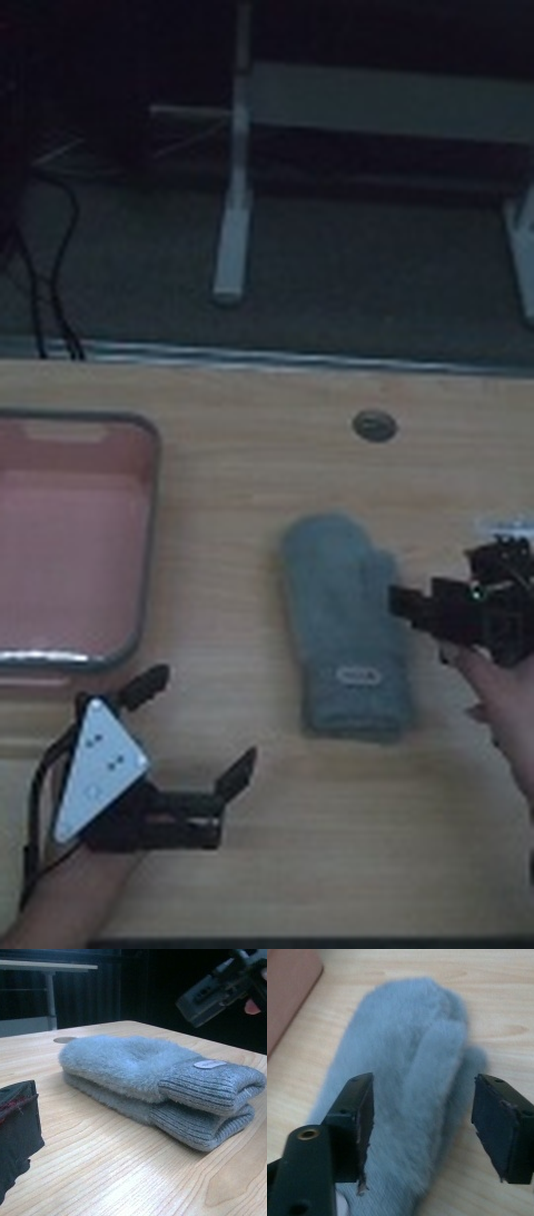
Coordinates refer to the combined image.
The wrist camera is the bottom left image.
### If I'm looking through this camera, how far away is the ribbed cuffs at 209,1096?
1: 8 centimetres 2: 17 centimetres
2: 17 centimetres

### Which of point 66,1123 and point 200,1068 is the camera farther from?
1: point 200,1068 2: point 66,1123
2: point 66,1123

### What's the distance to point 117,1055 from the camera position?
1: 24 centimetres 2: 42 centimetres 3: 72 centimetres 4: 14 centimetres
1: 24 centimetres

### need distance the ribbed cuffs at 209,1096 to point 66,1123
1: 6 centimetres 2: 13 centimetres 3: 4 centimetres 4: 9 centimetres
2: 13 centimetres

